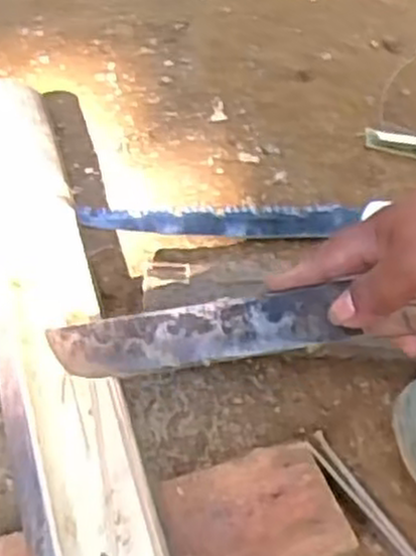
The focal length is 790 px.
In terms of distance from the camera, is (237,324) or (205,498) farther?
(205,498)

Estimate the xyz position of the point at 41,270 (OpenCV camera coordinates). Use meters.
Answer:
(-0.127, -0.006, 0.604)

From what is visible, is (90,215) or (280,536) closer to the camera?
(280,536)

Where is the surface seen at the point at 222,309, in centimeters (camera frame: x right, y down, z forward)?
(0.8, 1.9, 49.1)

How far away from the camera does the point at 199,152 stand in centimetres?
80.4

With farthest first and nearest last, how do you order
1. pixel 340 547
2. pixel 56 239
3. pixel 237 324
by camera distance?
pixel 56 239 → pixel 340 547 → pixel 237 324

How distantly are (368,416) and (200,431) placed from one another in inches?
5.30

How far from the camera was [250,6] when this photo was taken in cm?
100.1

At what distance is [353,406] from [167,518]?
0.188 m

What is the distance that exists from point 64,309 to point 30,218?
88 mm

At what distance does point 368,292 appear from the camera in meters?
0.411

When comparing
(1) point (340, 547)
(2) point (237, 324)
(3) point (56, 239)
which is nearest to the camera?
(2) point (237, 324)

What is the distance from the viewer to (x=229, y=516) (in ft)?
1.814

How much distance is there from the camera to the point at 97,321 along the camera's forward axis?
54.9 cm

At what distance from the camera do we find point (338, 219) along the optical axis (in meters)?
0.753

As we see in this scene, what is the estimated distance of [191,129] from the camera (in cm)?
82.5

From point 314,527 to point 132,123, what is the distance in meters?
0.448

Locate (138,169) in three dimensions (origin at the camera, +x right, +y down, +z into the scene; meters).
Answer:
(-0.068, -0.106, 0.772)

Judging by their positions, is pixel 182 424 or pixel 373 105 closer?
pixel 182 424

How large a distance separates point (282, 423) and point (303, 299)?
19.9 centimetres

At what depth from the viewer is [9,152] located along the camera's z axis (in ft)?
2.138

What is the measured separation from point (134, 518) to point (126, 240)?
27.1 cm

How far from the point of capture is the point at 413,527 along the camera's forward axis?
601 mm
